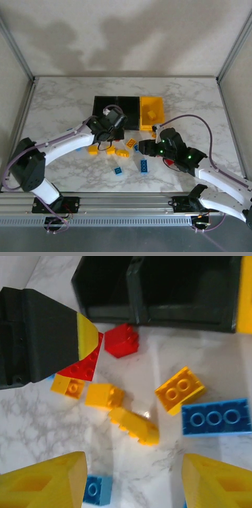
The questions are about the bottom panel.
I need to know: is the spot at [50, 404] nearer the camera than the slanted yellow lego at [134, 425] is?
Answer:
No.
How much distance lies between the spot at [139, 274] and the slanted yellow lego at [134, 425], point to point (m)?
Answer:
~0.176 meters.
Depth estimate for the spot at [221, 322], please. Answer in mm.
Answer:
~209 millimeters.
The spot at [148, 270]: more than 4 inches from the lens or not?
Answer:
Yes.
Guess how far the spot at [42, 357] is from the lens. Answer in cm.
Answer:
~13.9 centimeters.
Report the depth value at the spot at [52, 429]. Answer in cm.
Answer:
~35.2 centimeters.
